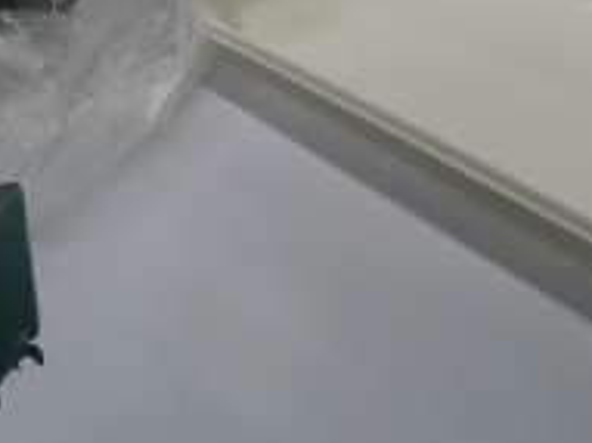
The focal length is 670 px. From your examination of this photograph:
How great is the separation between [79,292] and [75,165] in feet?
0.140

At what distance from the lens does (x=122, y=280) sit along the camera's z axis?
0.215 m

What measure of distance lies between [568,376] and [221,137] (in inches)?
5.98

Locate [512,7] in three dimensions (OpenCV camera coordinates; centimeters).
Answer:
(11.4, -11.2, 34.4)

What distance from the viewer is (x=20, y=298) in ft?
0.266

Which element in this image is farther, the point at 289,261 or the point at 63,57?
the point at 63,57

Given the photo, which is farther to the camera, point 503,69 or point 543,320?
point 503,69

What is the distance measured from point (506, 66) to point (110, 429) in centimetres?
22.7

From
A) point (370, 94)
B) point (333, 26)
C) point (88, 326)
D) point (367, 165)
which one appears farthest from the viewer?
point (333, 26)

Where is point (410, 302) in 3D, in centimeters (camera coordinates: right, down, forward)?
(3.5, 2.4, 20.9)

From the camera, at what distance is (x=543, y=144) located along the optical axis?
26.0 centimetres

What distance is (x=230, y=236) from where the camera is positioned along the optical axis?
229 mm

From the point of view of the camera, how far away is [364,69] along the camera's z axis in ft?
0.984

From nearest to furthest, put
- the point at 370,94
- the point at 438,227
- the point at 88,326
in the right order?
the point at 88,326 → the point at 438,227 → the point at 370,94

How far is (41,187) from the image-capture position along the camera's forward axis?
0.714ft

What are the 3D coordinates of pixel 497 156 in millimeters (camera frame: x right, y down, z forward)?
(77, -25, 256)

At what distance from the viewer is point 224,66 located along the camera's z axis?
0.995 ft

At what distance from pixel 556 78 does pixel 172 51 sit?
0.168 meters

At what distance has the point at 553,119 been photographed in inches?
10.66

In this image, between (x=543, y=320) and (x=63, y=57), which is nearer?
(x=543, y=320)

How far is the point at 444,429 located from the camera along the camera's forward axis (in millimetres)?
179

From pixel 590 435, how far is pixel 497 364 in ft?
0.095

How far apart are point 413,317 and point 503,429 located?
4.1 centimetres
